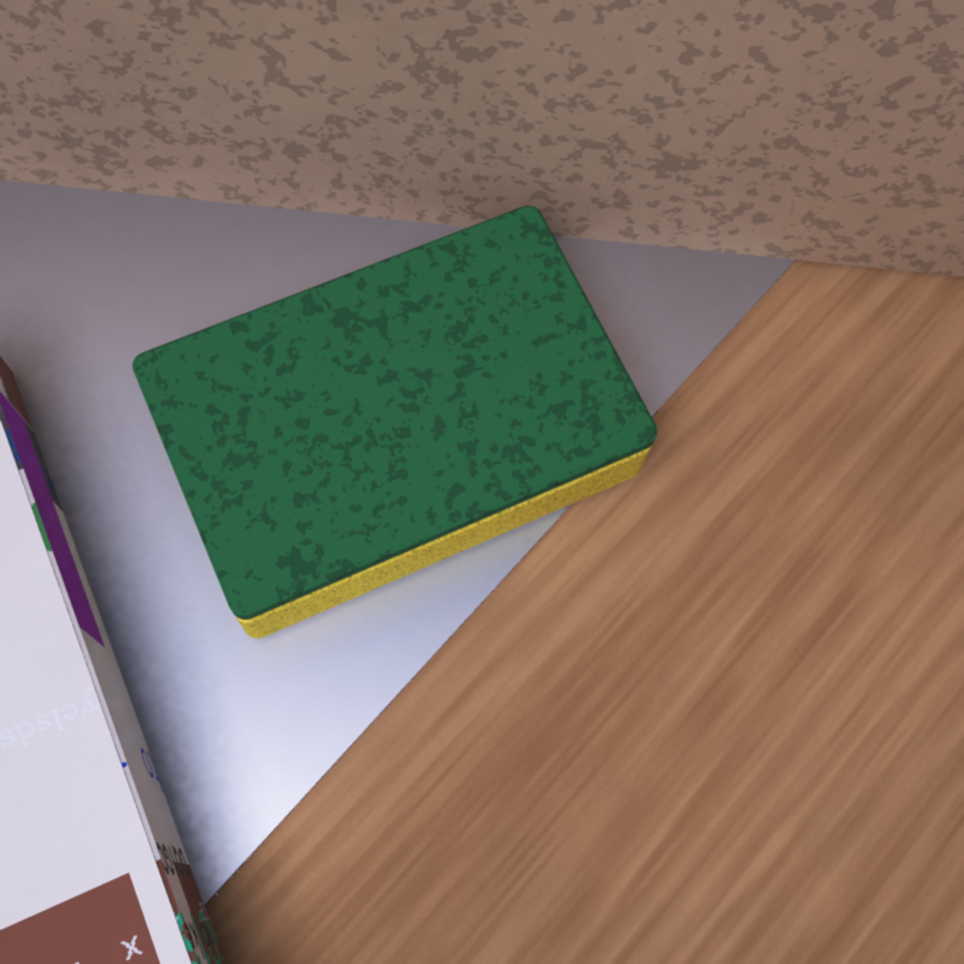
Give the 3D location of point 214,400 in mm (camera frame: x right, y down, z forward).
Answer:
(-63, -19, 288)

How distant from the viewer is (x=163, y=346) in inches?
11.52

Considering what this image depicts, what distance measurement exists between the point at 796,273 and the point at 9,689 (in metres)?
0.23

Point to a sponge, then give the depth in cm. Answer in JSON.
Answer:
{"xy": [392, 417], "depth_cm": 28.9}

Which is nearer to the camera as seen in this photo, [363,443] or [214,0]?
[214,0]

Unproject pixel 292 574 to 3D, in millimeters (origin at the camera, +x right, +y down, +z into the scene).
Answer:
(-42, 21, 275)

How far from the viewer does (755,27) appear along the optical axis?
254 mm

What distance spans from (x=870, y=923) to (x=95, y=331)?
24.0 cm

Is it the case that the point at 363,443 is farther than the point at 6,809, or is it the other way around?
the point at 363,443

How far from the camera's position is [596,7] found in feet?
0.83

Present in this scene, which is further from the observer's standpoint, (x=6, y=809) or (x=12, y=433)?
(x=12, y=433)

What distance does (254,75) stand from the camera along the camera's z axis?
0.931 feet

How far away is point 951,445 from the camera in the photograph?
0.32 meters

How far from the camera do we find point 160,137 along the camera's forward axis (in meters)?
0.31

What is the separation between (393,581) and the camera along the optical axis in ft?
1.00

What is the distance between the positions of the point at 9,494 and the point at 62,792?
2.64 inches

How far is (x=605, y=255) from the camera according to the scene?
1.102 ft

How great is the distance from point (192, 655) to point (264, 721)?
24mm
